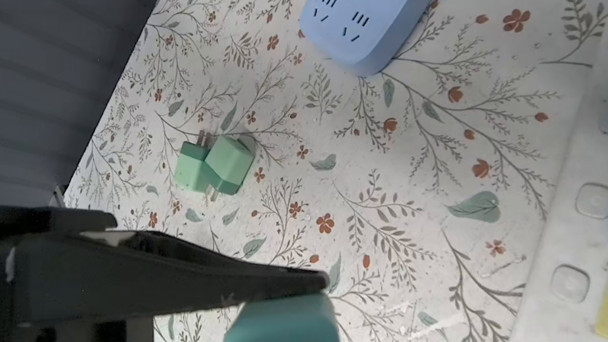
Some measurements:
To list the blue square socket block at 367,1 ahead of the green plug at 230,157 when naming things across the image from one edge to the other, which edge, left or right, do you begin at?
=> Right
If a list named the green plug as the compact one and the blue square socket block at 367,1 as the bulky one, would the list contain an error?
=> No
If a label said the green plug is longer than the blue square socket block at 367,1, would the label be inaccurate?
=> Yes
Starting at the green plug in the picture, which direction, right or left, leads horizontally to the blue square socket block at 367,1?
=> Right
